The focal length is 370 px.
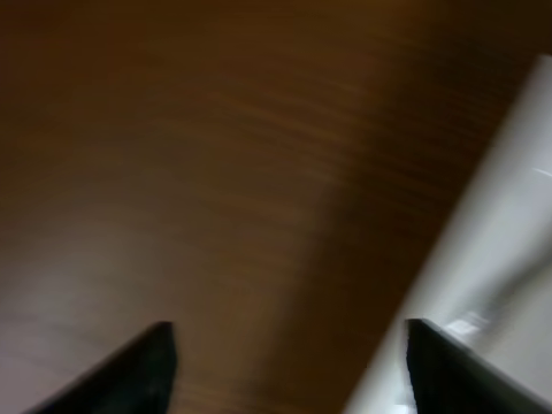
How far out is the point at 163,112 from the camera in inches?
7.05

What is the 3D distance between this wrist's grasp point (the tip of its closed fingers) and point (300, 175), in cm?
10.0

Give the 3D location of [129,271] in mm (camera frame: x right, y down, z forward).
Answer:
(-81, 36, 209)

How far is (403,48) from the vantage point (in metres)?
0.158

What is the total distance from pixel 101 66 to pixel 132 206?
0.224 ft

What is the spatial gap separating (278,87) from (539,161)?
125 mm

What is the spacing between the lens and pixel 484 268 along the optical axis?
0.608 feet

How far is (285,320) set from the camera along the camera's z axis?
209mm

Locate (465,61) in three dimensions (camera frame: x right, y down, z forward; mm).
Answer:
(82, -63, 157)

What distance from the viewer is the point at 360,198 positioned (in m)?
0.181

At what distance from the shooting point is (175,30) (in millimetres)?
167

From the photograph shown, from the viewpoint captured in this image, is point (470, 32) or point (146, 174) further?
point (146, 174)

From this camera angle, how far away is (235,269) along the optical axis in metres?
0.202

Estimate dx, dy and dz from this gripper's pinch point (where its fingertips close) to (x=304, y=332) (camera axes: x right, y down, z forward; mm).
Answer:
(12, 37, 114)

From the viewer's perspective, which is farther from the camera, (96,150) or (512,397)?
(96,150)

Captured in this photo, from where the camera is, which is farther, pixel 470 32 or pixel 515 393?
pixel 470 32

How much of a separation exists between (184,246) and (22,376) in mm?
148

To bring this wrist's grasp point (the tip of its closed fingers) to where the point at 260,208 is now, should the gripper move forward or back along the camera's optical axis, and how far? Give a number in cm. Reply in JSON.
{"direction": "forward", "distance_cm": 9.4}

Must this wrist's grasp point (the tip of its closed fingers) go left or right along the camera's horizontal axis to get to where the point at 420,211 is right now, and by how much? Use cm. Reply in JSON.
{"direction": "right", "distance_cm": 6.7}

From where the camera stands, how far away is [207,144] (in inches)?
7.16

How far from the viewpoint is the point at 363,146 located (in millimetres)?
173

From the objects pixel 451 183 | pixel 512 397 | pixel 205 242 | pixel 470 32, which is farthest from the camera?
pixel 205 242

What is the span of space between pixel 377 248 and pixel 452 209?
0.041 metres

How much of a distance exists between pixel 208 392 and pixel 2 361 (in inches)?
5.18

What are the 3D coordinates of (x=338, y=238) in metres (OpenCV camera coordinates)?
(0.032, 0.016, 0.189)

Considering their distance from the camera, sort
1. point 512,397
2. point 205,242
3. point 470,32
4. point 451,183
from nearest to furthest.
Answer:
1. point 512,397
2. point 470,32
3. point 451,183
4. point 205,242

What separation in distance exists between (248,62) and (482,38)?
0.101 meters
